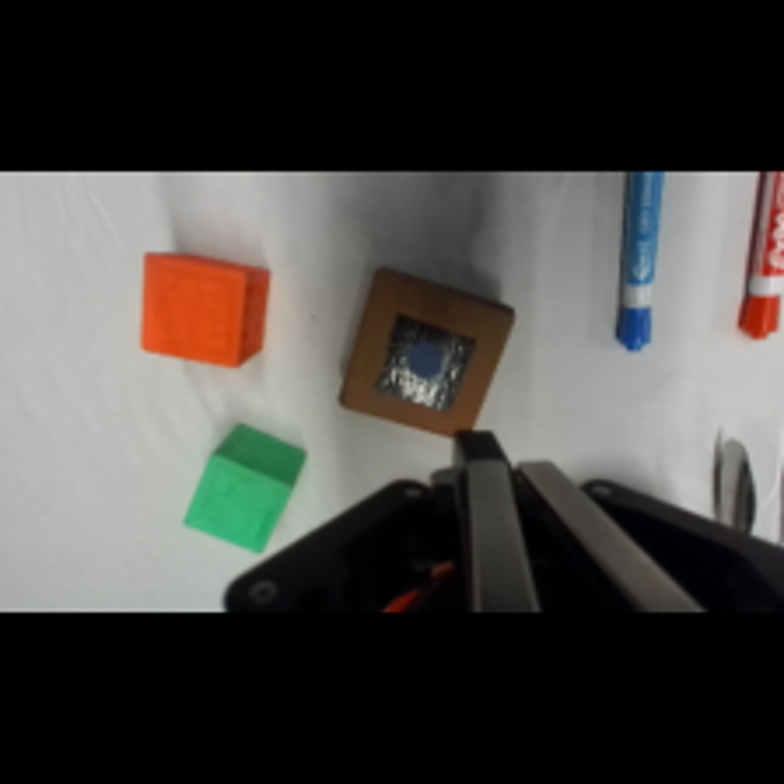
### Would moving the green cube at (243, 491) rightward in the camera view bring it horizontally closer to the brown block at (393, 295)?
yes

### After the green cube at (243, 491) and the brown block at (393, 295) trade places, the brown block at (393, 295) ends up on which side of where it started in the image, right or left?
left

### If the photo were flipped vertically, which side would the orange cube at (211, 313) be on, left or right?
left

